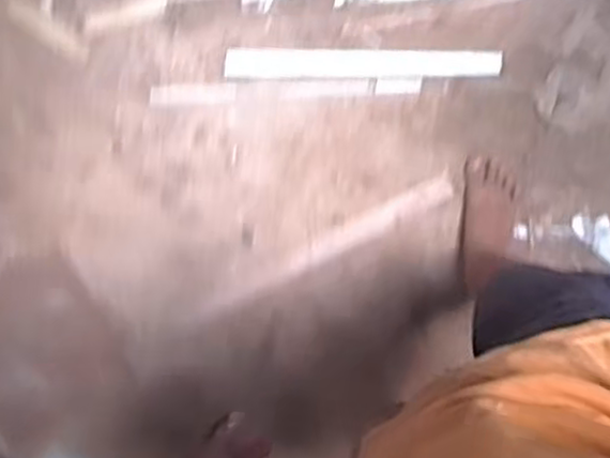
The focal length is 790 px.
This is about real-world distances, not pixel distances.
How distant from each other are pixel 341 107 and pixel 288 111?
3.94 inches

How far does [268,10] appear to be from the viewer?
148.4cm

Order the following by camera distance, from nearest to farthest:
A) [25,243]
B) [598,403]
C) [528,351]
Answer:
[598,403] < [528,351] < [25,243]

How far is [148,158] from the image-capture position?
1.499 metres

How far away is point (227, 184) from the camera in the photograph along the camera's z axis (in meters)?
1.485

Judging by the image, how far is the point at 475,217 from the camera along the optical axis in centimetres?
141.1

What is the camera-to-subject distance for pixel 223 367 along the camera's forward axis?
148.5 centimetres

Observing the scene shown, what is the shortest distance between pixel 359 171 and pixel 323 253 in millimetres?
166

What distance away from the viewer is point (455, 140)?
1441 mm

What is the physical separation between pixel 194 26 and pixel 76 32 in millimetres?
226

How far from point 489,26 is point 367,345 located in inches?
24.46

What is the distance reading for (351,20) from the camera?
1.464 metres

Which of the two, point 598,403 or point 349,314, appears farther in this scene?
point 349,314

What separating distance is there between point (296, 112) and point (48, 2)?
0.524 m

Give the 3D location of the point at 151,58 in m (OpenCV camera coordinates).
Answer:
(-0.288, -0.320, 1.490)

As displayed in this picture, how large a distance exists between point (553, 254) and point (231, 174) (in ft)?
2.009

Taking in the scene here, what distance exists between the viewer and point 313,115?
1469 millimetres

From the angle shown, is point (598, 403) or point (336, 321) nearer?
point (598, 403)

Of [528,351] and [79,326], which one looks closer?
[528,351]

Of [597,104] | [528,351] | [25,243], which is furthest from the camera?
[25,243]

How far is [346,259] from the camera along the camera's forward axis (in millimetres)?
1447

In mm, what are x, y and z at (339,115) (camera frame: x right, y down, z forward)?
(65, -212, 1465)

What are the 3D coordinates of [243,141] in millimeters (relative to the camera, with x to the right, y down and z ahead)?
(-115, -163, 1481)
